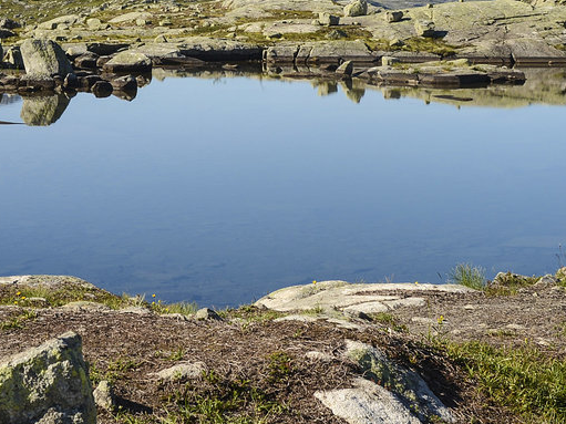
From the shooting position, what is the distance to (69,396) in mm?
7233

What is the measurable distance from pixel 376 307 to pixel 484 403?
216 inches

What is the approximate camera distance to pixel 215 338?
16057 mm

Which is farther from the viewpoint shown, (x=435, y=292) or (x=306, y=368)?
(x=435, y=292)

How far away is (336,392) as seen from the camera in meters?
14.0

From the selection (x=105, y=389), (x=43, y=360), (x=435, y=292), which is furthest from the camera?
(x=435, y=292)

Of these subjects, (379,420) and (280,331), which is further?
(280,331)

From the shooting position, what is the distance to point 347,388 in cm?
1416

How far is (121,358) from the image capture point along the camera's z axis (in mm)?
14843

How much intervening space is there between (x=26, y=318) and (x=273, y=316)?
5734 millimetres

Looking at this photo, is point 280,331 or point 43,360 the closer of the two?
point 43,360

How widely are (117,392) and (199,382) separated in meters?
1.34

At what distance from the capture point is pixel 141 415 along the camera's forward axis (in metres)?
12.9

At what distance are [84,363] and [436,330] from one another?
12.7m

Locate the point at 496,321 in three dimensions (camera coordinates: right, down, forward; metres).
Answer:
(4.88, 2.48, 20.23)

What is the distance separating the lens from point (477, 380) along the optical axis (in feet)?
53.3

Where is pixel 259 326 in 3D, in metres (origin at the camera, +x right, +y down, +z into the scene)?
(-0.51, 2.26, 17.02)

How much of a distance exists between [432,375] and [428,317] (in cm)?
466

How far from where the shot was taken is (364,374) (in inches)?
574

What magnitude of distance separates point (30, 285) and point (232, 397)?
915cm

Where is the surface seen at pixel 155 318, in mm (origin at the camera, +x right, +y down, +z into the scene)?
(-2728, 2235, 17685)

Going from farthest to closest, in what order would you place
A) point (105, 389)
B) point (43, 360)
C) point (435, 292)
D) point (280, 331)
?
point (435, 292) → point (280, 331) → point (105, 389) → point (43, 360)

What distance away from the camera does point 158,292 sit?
28.0 m
